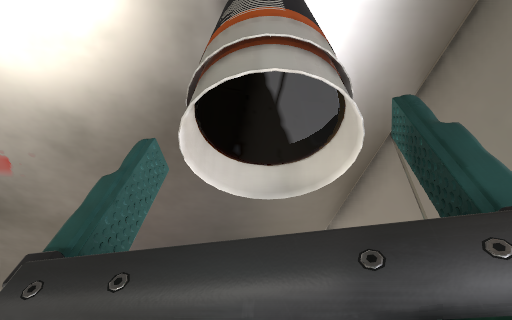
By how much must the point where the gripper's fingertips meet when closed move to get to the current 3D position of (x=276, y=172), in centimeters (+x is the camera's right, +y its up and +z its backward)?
(0.5, -1.8, -2.9)

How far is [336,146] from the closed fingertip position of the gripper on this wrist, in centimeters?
3.7

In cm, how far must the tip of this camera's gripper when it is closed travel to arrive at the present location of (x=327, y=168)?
3.7

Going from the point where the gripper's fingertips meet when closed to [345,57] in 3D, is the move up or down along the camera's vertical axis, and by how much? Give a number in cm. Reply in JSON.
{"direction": "up", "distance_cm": 7.1}

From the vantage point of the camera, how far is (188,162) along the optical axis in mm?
151

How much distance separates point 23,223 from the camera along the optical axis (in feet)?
1.49

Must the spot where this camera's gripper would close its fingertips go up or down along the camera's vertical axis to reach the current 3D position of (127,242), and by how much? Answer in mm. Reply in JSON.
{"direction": "down", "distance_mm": 43}

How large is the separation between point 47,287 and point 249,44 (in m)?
0.11

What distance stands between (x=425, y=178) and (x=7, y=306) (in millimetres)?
123

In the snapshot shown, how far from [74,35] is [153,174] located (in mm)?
164

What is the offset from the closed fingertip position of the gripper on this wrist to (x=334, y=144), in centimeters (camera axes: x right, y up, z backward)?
(3.4, -0.3, -1.3)

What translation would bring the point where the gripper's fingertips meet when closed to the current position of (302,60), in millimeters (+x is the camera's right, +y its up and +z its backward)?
(11, 27, 30)

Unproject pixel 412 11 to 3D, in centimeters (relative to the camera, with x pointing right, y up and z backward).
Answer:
(11.2, 10.7, -22.7)

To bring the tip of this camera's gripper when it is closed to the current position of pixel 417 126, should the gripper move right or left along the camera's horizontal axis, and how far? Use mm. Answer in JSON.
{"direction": "right", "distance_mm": 51}

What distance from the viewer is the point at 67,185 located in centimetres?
38.4

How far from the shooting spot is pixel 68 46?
247 millimetres

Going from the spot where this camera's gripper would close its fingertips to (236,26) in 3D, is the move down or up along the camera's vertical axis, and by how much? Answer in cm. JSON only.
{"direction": "up", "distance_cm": 5.0}

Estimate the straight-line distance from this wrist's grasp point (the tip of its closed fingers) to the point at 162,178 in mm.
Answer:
57

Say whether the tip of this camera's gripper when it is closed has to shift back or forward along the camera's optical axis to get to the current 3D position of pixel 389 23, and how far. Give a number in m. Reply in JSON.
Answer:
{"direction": "forward", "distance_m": 0.082}

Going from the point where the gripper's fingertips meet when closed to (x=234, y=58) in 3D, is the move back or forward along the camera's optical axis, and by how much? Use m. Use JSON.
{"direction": "back", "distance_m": 0.025}
